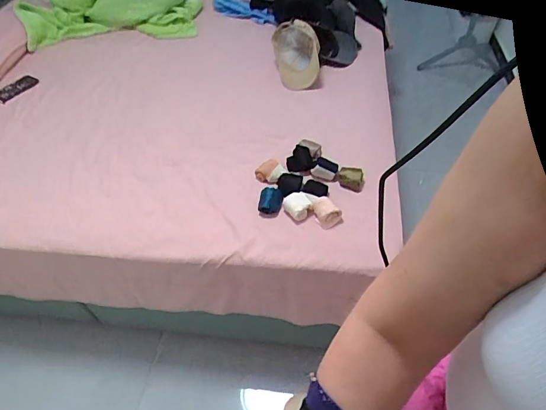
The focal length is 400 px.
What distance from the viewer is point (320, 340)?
1.365 metres

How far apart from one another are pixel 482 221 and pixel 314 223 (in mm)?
766

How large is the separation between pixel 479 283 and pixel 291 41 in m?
1.244

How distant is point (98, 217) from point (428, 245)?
1.014 metres

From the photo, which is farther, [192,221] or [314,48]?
[314,48]

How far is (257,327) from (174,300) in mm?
305

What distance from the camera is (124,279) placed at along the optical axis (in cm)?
113.3

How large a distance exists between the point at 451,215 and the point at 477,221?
0.023 metres

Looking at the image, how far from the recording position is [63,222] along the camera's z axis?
112.3 centimetres

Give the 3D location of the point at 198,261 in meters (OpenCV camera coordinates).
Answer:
(-0.188, 0.143, 1.017)

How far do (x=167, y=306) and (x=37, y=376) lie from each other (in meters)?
0.586

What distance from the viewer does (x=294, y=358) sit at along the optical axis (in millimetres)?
1386

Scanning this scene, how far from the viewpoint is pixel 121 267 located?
109.6cm

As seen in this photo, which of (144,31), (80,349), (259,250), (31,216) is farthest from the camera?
(144,31)

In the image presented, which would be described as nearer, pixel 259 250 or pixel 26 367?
pixel 259 250

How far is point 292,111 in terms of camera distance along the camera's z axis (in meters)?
1.356

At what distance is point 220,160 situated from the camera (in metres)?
1.169

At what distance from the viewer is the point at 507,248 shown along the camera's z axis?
27.0 cm

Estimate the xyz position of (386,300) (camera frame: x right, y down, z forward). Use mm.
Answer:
(102, 85, 361)

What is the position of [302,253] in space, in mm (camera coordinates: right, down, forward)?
(75, 120, 1002)

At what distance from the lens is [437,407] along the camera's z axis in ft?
1.509

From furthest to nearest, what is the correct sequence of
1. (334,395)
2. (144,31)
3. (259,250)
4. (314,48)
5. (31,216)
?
(144,31) > (314,48) > (31,216) > (259,250) > (334,395)

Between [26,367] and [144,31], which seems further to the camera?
[144,31]
